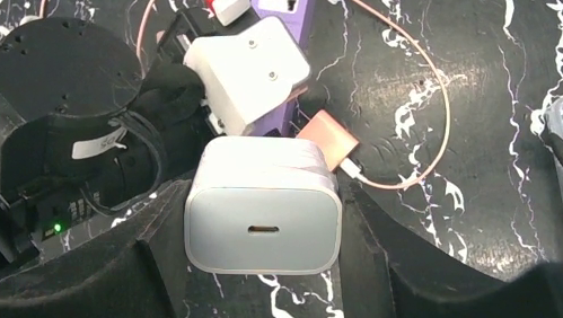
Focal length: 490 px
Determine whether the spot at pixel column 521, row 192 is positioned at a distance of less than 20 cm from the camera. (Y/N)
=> N
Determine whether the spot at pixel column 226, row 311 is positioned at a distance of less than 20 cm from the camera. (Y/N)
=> N
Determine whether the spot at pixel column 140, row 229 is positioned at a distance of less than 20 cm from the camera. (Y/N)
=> Y
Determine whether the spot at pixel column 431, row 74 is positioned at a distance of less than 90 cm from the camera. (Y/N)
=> Y
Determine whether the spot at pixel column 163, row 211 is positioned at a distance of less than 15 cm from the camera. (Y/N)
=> Y
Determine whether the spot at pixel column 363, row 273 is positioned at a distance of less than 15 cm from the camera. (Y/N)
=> Y
